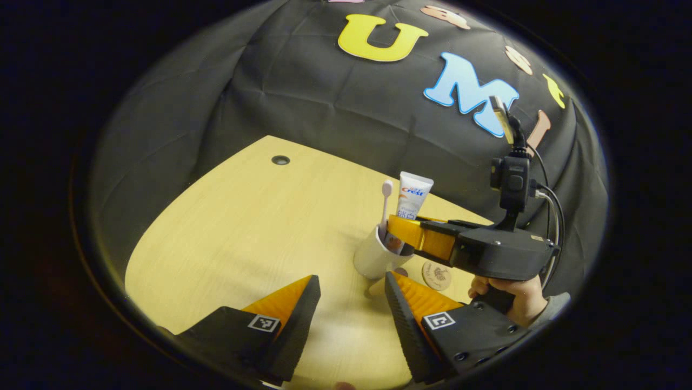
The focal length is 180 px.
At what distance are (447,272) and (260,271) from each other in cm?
42.9

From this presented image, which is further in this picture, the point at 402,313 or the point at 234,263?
the point at 234,263

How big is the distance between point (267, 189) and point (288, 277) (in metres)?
0.25

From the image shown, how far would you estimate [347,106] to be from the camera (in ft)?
1.85

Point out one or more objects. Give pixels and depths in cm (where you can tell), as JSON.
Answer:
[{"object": "pink toothbrush", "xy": [385, 203]}, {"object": "white ceramic cup", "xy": [373, 257], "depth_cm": 26.7}, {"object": "round coaster", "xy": [436, 275], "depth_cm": 34.3}, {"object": "bare light-wood table", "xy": [243, 227], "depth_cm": 29.6}]

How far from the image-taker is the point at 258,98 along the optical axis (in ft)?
1.78

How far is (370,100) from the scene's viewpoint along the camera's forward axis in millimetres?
536

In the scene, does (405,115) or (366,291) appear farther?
(405,115)

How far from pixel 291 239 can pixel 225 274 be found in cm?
15.4

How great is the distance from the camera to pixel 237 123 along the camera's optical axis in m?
0.63

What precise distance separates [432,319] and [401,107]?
679 millimetres

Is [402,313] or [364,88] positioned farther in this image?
[364,88]

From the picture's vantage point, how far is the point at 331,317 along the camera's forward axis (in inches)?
8.49

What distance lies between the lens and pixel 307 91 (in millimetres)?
528

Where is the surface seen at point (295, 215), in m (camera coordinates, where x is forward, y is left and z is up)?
(0.370, 0.113, -0.038)

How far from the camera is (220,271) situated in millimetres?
209

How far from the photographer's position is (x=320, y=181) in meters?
0.50

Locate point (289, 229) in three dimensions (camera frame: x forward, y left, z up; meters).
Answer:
(0.335, 0.118, -0.068)
